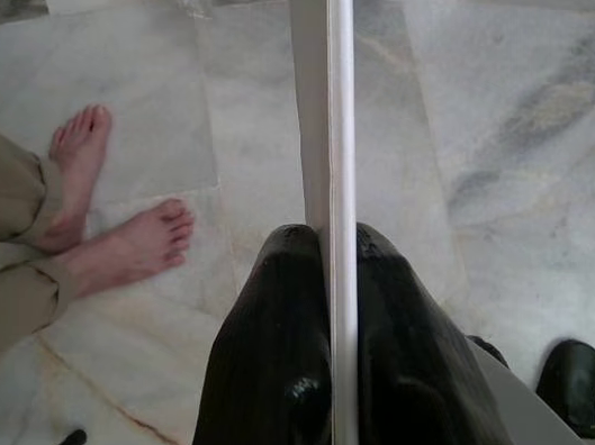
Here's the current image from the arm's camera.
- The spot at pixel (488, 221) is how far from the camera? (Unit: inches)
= 26.0
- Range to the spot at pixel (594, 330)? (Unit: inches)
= 25.4
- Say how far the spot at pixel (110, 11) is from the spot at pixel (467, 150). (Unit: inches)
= 23.6
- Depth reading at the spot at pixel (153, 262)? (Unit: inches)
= 25.9
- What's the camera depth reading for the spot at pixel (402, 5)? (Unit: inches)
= 27.1
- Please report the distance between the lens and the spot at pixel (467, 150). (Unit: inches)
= 26.4
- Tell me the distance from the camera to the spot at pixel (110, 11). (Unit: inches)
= 28.2
